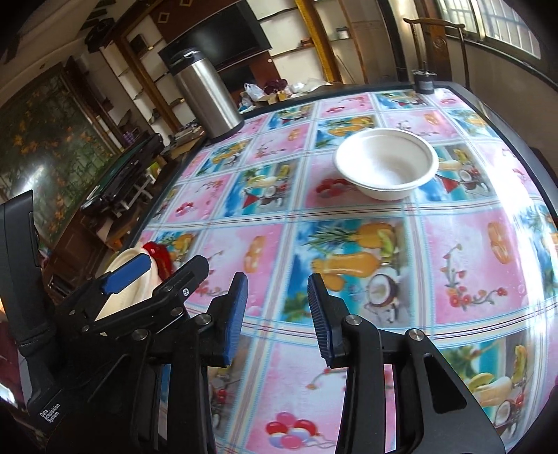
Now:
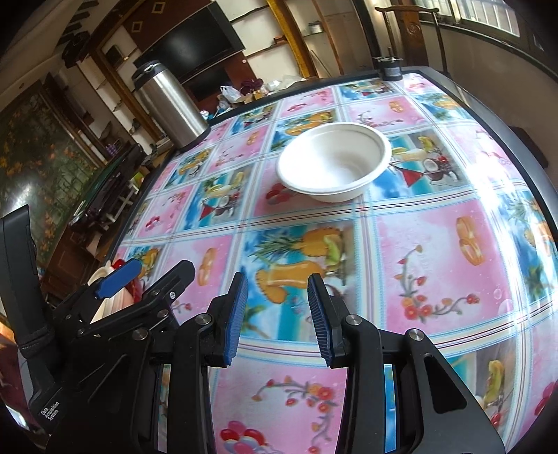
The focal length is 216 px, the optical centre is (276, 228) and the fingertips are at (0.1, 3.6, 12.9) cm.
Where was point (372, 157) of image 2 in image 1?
[419, 163]
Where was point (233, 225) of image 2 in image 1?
[283, 214]
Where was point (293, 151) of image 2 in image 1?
[348, 149]
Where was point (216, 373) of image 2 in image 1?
[266, 362]
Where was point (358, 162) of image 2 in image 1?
[405, 167]
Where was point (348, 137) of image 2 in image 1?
[395, 142]
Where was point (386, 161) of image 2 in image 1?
[435, 168]
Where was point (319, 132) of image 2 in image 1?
[369, 135]
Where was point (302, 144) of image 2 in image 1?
[355, 144]
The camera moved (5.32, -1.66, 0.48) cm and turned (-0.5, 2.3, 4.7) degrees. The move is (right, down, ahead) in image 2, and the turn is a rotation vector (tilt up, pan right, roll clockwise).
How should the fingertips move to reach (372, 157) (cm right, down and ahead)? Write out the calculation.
In image 1: (419, 163)
Lens distortion: too large to triangulate
Depth ≈ 22.3 cm
Right of the camera ≈ 11.2 cm
Down from the camera ≈ -8.2 cm
Offset = (right, down, depth) - fingertips = (11.2, -8.2, 22.3) - (0.1, 3.6, 12.9) = (11.1, -11.8, 9.4) cm
Is that point where the fingertips would close? no
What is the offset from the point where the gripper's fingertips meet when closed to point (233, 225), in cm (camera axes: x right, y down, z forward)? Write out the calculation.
In image 1: (283, 214)
Lens distortion: small
With the camera's turn undone = (283, 214) rotated by (0.5, -2.3, -4.7) degrees = (273, 212)
Disparity in x = 273 - 233 = 40 px
Pixels from centre = 273 - 276 = -3 px
Depth = (focal length × move right - pixels from centre × move ahead) / disparity = (216 × 5.32 - (-3) × 0.48) / 40 = (1149.12 - (-1.44)) / 40 = 1150.56 / 40 = 28.8 cm
Right of the camera = (x - centre x) × depth / focal length = (233 - 276) × 28.8 / 216 = -5.7 cm
Down from the camera = (y - centre y) × depth / focal length = (225 - 228) × 28.8 / 216 = -0.4 cm
Offset = (right, down, depth) - fingertips = (-5.7, -0.4, 28.8) - (0.1, 3.6, 12.9) = (-5.8, -4.0, 15.9) cm
Is that point where the fingertips would close? no
